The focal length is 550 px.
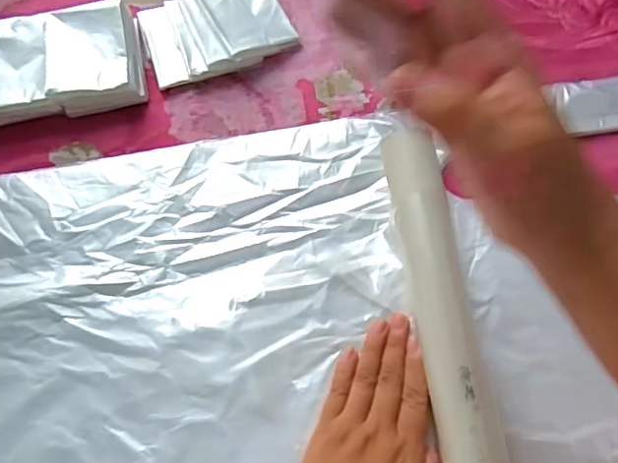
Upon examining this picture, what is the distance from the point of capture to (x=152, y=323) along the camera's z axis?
0.395 meters

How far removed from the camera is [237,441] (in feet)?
1.223

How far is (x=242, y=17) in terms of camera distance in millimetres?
464

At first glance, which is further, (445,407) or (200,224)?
(200,224)

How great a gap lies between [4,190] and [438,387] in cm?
35.2

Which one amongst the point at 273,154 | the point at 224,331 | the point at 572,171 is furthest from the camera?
the point at 273,154

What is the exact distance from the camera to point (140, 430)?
0.375 metres

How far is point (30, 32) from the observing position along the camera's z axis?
1.525 feet

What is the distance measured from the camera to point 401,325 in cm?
37.7

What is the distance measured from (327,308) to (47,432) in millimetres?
201

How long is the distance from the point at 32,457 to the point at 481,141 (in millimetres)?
355

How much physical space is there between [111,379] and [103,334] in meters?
0.033

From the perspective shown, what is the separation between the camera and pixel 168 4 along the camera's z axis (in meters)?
0.479

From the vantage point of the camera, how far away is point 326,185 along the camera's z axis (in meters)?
0.420

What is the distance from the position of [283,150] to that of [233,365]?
16.4 centimetres

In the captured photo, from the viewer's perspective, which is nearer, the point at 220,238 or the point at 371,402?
the point at 371,402

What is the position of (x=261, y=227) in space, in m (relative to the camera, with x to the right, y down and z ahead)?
(-0.034, -0.003, 0.415)

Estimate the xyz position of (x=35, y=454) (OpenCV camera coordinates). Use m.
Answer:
(-0.177, 0.146, 0.379)

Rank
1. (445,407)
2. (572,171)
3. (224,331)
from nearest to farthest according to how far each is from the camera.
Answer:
(572,171) → (445,407) → (224,331)

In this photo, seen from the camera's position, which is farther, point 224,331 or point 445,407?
point 224,331

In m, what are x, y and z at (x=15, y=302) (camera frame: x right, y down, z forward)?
(-0.204, 0.049, 0.405)

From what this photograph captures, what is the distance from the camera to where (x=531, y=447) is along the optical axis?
1.133 feet
